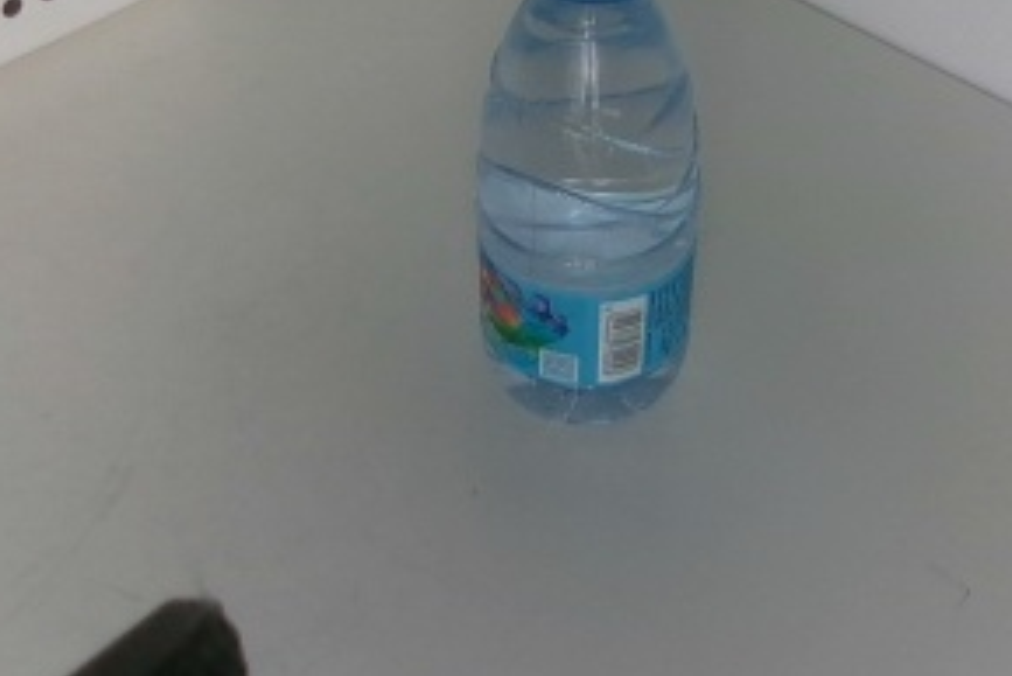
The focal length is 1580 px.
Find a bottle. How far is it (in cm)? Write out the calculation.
Position in the image: (590, 162)
Edge pixels: (481, 155), (695, 155)
Apparent size = 695 - 481 = 214 px
Physical size: about 5.9 cm
Distance from the camera = focal length * physical size / apparent size = 1580 * 5.9 / 214 = 43.6 cm
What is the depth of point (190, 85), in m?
0.613
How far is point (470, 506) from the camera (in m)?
0.470
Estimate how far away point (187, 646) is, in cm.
10.5
